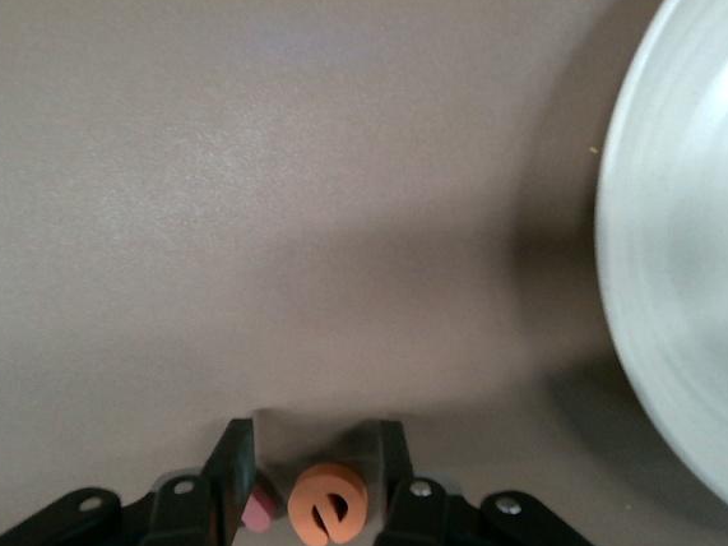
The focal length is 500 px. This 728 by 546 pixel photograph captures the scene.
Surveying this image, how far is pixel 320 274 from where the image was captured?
157 millimetres

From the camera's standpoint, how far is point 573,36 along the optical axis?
14.4 centimetres

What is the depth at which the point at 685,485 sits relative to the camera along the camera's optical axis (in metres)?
0.159

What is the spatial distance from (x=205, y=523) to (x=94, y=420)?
89 millimetres

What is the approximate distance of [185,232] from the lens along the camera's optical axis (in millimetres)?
158

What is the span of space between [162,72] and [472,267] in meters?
0.115

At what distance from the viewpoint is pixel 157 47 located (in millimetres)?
151

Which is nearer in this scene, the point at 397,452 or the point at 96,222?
the point at 397,452

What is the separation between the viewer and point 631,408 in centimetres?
15.6

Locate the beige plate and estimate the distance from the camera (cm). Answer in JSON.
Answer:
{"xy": [686, 294], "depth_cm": 14.7}

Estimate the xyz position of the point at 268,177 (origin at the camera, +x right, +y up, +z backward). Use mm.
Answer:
(-30, 30, -154)

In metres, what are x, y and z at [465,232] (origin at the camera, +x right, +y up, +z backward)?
(0.031, 0.012, -0.153)

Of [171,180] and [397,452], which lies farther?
[171,180]

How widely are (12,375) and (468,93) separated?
0.179 m

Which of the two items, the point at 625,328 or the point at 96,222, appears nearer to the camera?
the point at 625,328

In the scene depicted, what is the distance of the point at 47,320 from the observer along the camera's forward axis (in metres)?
0.164

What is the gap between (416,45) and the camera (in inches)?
5.80

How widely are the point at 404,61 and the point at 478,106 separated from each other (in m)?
0.026
